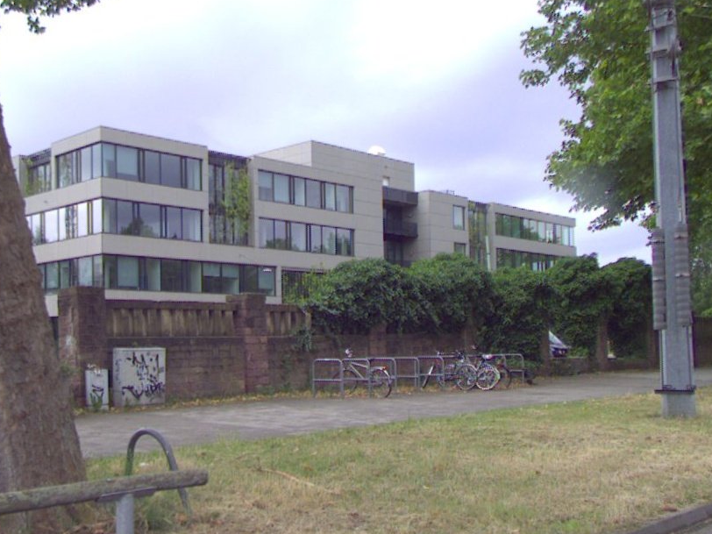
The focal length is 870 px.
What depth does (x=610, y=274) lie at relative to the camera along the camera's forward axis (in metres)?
35.0

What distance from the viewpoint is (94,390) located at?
16420 mm

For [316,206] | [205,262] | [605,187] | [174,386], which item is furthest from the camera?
[316,206]

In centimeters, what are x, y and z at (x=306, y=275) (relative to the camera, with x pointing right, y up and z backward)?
(-430, -67, -7380)

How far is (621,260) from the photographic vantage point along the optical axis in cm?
3859

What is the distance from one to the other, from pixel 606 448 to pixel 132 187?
53.1 m

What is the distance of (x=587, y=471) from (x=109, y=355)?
10.8 meters

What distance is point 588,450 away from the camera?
1084cm

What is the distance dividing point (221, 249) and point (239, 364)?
47018 millimetres

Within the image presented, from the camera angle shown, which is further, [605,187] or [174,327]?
[605,187]

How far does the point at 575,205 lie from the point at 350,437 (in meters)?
12.8

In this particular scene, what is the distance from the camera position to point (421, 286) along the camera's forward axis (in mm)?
25628

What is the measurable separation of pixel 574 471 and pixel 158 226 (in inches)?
2281

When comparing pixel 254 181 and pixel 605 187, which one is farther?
pixel 254 181

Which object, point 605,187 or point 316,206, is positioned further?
point 316,206

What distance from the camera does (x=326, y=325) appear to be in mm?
22762

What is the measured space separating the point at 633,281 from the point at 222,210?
120 ft

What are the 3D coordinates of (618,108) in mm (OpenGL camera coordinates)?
(5488, 3253, -20181)

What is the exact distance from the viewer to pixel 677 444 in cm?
1152

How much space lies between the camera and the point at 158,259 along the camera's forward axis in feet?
204

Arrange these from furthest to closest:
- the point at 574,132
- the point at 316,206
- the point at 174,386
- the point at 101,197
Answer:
the point at 316,206 → the point at 101,197 → the point at 574,132 → the point at 174,386

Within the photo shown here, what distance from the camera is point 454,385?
24.3 meters

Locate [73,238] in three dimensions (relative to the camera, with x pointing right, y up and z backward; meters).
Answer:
(-20.03, 2.07, -59.73)
